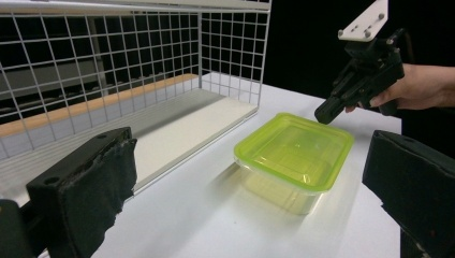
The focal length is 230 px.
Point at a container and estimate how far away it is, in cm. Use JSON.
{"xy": [291, 155], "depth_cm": 32.1}
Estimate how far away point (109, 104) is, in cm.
42.9
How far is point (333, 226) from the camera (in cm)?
24.0
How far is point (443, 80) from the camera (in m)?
0.324
